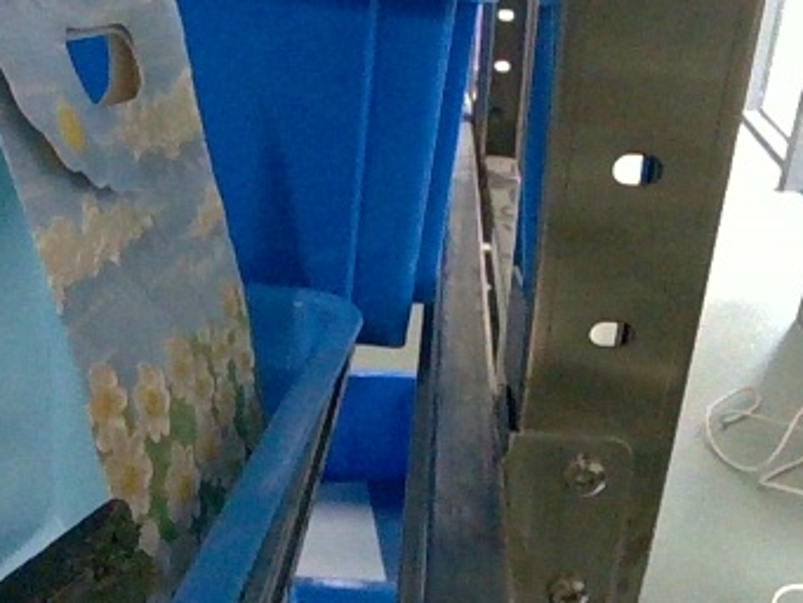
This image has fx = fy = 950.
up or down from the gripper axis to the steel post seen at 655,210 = down
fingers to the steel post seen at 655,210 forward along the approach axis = 5.9 inches
